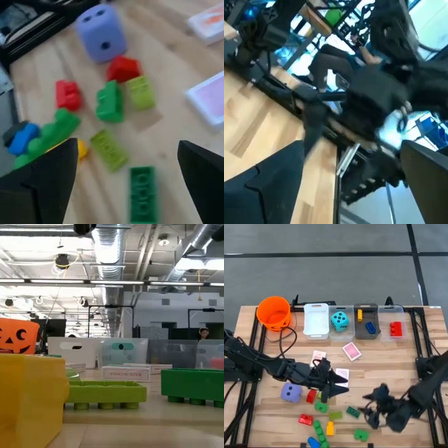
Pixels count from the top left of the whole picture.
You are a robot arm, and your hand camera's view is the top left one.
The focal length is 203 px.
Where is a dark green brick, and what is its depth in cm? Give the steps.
Pixel: (142, 193)
Edge pixels: (130, 194), (156, 194)
Apparent span = 156 - 130 = 26 px
Actual span ~ 3.1 cm
Distance from the camera = focal length * actual span / apparent span = 203 * 3.1 / 26 = 24.2 cm
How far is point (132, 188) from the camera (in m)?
0.24
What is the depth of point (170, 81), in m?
0.33
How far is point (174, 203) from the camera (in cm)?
23.8
